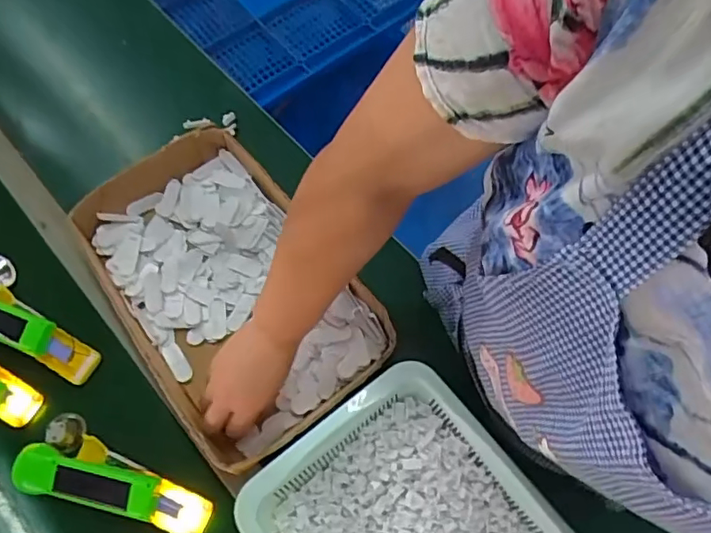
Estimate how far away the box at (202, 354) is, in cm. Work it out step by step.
Edges: (132, 166), (322, 417)
True size ≈ 38.5 cm
Apparent size = √((322 - 132)² + (417 - 166)²) = 315 px
Focal length ≈ 560 px
Depth = focal length × true size / apparent size = 560 × 38.5 / 315 = 68.4 cm
